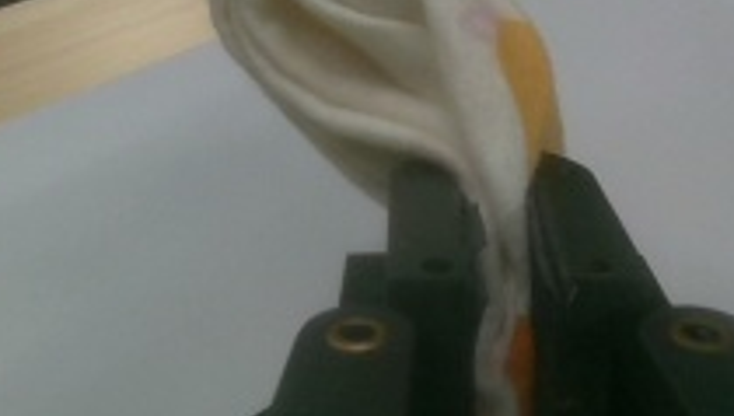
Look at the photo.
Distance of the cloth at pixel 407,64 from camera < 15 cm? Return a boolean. true
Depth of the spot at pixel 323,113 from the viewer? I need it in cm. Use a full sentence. The spot at pixel 323,113 appears at a camera distance of 11.0 cm.
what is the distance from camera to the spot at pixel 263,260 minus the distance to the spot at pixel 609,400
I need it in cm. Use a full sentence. The front-to-back separation from the spot at pixel 609,400 back to the spot at pixel 263,260 is 18.4 cm.
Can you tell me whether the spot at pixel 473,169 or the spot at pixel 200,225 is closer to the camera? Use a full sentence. Of the spot at pixel 473,169 and the spot at pixel 200,225, the one in front from the camera's view is the spot at pixel 473,169.
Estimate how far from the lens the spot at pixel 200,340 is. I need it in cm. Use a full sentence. The range from the camera to the spot at pixel 200,340 is 24.3 cm.
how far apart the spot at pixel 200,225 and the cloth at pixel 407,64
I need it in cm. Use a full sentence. The real-world distance between the spot at pixel 200,225 and the cloth at pixel 407,64 is approximately 17.9 cm.
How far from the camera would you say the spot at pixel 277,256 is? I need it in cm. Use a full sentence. In this image, the depth of the spot at pixel 277,256 is roughly 26.3 cm.
